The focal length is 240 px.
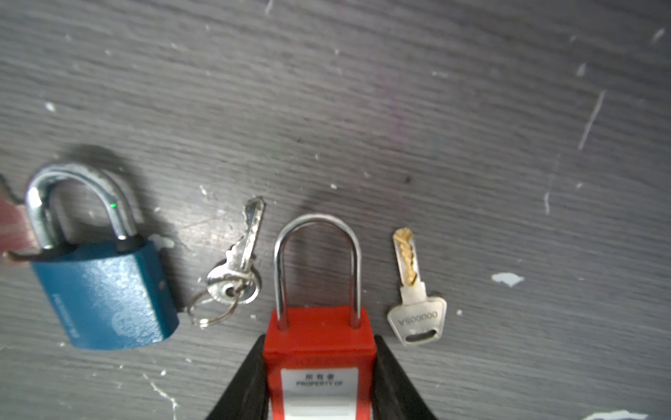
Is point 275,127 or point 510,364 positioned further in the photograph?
point 510,364

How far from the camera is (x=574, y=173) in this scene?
0.081 metres

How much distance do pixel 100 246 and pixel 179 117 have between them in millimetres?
51

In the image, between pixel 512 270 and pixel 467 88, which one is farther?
pixel 512 270

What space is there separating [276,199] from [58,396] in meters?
0.146

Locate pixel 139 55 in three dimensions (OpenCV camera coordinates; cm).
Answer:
(-5.3, -4.3, 6.9)

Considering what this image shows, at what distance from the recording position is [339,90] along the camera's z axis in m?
0.072

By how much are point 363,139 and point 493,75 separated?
43 mm

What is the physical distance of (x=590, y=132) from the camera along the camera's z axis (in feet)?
0.253

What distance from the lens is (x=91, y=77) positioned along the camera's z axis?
70 millimetres

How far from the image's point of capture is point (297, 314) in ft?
0.298

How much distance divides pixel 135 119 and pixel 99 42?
0.066ft

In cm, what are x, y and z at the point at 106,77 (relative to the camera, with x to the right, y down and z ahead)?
(-6.4, -3.8, 7.0)

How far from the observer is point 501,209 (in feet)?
0.279

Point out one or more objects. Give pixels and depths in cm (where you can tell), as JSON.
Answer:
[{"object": "blue padlock", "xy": [105, 291], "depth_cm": 7.7}, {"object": "red padlock", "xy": [317, 328], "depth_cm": 8.5}, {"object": "ring", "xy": [230, 310]}, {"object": "gold-bladed key", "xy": [413, 301], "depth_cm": 9.7}]

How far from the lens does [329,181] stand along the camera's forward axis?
81mm

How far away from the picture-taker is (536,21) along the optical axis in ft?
0.220
